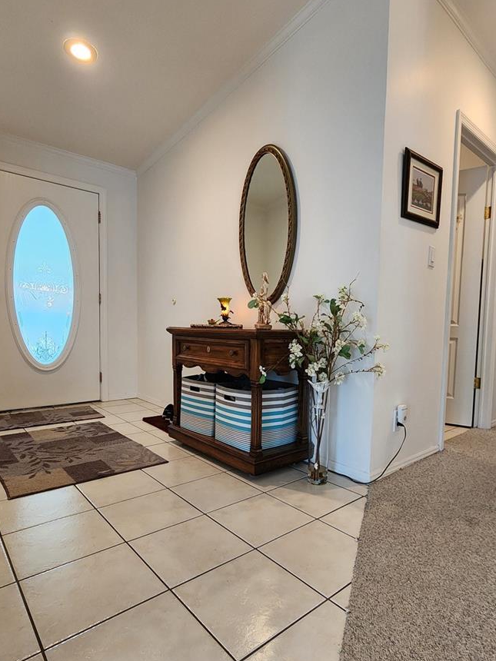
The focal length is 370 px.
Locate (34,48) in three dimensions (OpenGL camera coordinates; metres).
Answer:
(-1.33, 1.76, -2.61)

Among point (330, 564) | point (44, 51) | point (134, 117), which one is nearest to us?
point (330, 564)

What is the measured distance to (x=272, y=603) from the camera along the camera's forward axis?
1.02 meters

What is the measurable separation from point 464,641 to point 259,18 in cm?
298

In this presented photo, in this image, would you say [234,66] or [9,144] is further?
[9,144]

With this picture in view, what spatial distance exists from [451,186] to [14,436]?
11.2 ft

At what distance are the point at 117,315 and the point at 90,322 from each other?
0.30 metres

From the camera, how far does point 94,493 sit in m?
1.82

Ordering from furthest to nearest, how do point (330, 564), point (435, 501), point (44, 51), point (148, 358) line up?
1. point (148, 358)
2. point (44, 51)
3. point (435, 501)
4. point (330, 564)

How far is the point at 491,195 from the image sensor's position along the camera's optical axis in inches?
113

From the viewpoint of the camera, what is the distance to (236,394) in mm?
2028

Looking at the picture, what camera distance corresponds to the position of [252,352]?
1.93m

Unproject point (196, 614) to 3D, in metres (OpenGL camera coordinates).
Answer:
(-0.14, -0.79, -1.00)

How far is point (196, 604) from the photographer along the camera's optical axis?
1036 millimetres

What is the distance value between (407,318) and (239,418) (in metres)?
1.07

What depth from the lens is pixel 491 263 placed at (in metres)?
2.83

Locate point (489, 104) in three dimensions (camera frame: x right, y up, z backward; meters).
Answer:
(1.71, 1.58, -2.63)

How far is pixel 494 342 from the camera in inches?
111

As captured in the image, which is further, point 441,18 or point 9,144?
point 9,144

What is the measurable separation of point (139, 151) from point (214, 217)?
1.50 meters

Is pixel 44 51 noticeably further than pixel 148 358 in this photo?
No

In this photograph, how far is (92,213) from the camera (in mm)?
4113

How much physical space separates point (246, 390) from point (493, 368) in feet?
6.99
